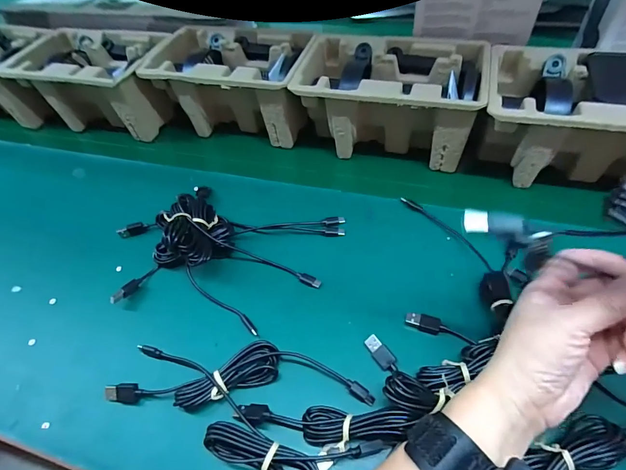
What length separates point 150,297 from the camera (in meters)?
0.393

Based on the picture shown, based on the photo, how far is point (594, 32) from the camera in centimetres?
45.2

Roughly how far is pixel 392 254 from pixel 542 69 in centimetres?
28.4

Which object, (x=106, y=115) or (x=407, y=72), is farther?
(x=106, y=115)

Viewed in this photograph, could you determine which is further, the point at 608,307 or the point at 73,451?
the point at 73,451

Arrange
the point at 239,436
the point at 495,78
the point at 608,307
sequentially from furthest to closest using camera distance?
the point at 495,78
the point at 239,436
the point at 608,307

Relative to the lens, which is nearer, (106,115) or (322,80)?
(322,80)

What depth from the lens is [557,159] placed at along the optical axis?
455mm

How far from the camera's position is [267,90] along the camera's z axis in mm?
464

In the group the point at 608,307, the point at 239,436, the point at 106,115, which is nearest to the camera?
the point at 608,307

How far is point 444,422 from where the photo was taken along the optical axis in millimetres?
232

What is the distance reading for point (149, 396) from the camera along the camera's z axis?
328 mm

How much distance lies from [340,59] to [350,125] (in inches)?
4.67

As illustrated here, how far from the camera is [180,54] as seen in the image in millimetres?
554

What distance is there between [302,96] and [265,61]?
0.460 feet

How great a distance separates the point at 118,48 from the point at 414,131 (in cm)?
48.8

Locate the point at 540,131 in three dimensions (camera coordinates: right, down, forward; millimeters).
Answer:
(238, -108, 383)

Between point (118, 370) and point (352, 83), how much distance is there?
40.4 centimetres

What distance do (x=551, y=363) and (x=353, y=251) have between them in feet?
0.714

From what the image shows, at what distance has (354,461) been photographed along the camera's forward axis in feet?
0.933

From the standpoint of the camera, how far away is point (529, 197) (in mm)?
446

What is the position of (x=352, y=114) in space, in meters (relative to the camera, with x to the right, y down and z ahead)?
(0.048, -0.147, 0.448)

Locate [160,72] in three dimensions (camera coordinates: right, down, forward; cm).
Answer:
(-20.1, -21.5, 48.6)
